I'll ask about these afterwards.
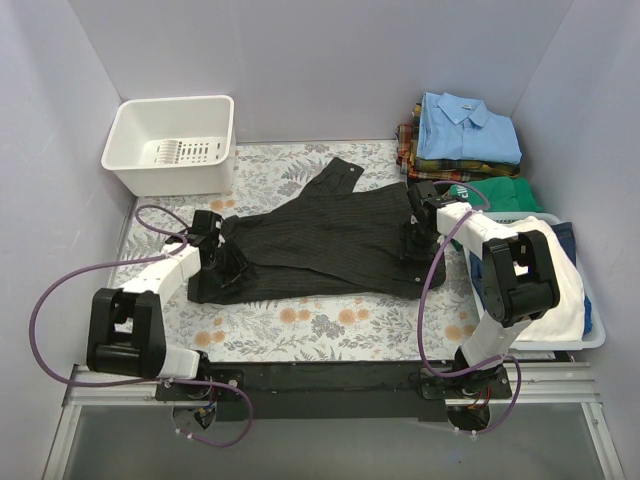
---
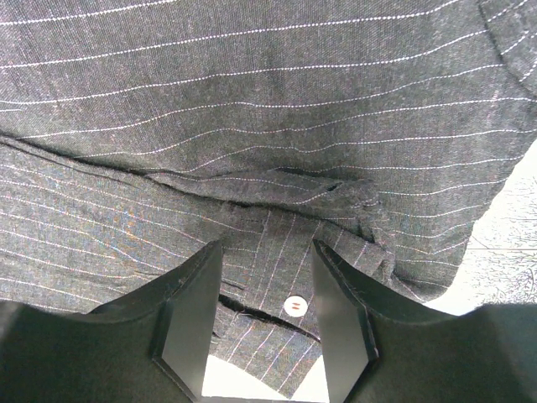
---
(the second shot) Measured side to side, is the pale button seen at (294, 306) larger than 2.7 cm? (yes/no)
No.

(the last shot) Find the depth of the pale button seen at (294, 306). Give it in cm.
Approximately 16.3 cm.

